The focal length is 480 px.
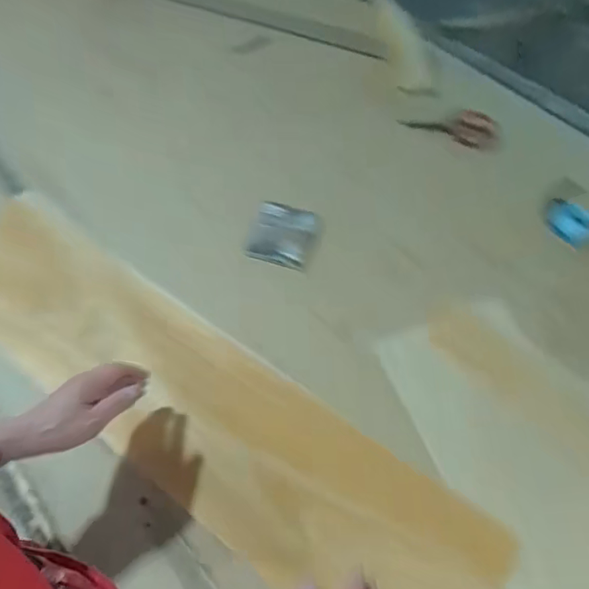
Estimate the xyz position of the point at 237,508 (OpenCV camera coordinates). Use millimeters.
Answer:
(-77, 291, 645)

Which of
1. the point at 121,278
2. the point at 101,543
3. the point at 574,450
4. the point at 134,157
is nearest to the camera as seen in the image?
the point at 101,543

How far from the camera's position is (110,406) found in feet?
1.850

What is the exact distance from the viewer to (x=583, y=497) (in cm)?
66.1

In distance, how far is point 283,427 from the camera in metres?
0.679

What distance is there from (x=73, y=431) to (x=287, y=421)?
0.284m

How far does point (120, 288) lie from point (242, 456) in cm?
35.4

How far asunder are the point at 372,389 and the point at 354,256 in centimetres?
24.6

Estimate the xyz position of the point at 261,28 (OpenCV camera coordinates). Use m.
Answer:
(-0.103, -0.839, 1.497)

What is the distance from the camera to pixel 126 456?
0.681 m

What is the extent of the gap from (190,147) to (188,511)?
3.384 feet

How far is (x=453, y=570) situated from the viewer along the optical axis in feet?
1.974

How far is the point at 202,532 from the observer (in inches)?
24.90

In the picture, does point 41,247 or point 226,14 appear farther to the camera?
point 226,14

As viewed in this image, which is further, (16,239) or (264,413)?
(16,239)

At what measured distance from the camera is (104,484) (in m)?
0.664

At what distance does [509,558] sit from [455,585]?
0.075m

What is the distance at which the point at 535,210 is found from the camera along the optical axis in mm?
820

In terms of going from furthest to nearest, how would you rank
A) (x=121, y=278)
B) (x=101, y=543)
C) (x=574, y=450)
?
(x=121, y=278) > (x=574, y=450) > (x=101, y=543)

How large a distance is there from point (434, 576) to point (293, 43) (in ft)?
5.092

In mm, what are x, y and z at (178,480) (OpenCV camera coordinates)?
(-161, 258, 658)

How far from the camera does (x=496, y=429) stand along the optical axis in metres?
0.717
